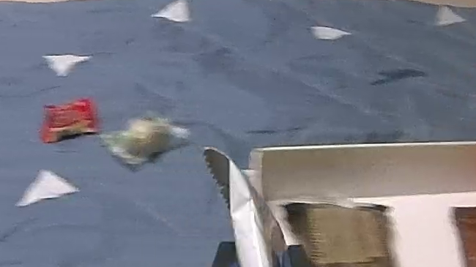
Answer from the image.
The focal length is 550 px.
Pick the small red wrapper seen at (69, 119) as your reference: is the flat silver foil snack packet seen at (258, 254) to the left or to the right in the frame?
right

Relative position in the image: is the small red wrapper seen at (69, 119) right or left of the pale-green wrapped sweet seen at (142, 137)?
left

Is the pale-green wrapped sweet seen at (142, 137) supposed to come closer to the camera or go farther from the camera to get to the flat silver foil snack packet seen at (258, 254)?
closer

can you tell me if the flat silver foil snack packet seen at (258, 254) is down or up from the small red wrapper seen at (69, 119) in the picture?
down

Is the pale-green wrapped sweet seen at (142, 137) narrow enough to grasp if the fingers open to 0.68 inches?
nope

